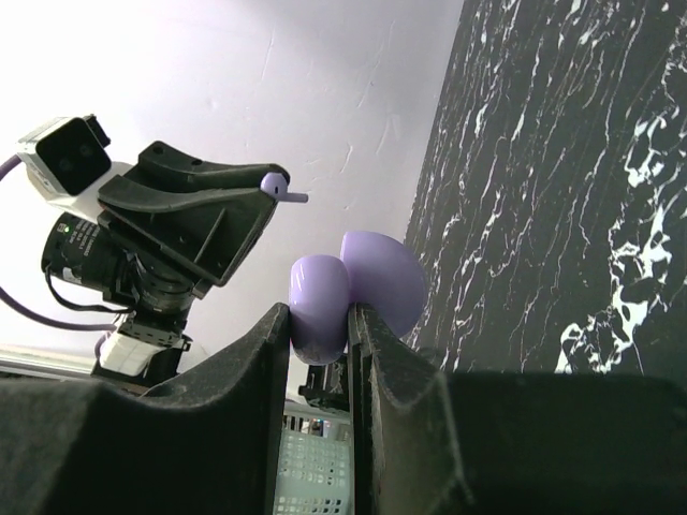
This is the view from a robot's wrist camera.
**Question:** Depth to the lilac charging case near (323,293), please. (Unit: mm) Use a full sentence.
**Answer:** In camera coordinates, the lilac charging case near (323,293) has a depth of 132 millimetres.

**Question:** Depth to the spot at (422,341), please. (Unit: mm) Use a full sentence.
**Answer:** In camera coordinates, the spot at (422,341) has a depth of 600 millimetres.

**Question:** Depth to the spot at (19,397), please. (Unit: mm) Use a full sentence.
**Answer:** In camera coordinates, the spot at (19,397) has a depth of 33 millimetres.

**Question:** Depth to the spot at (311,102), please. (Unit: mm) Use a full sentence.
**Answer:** In camera coordinates, the spot at (311,102) has a depth of 791 millimetres.

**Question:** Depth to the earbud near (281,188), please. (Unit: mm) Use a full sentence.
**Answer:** In camera coordinates, the earbud near (281,188) has a depth of 249 millimetres.

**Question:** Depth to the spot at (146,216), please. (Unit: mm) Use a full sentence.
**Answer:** In camera coordinates, the spot at (146,216) has a depth of 273 millimetres.

